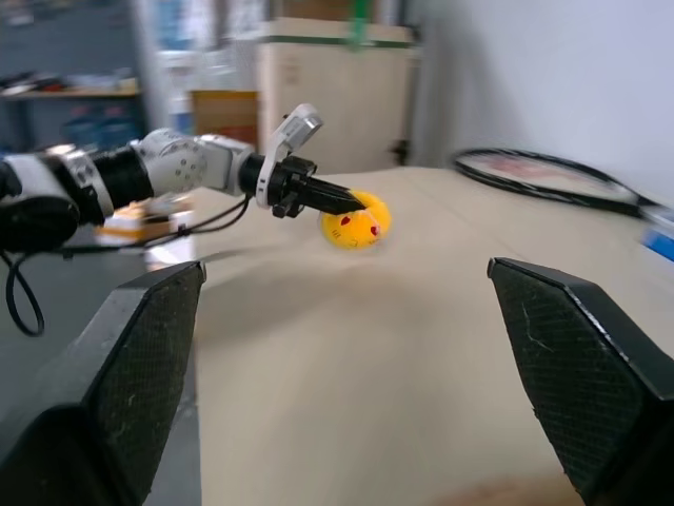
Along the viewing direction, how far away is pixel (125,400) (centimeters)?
approximately 6.2 centimeters
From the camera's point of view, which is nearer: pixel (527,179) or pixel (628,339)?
pixel (628,339)
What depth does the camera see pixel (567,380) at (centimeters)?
approximately 7.1 centimeters
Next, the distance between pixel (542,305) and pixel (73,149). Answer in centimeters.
approximately 41.1 centimeters
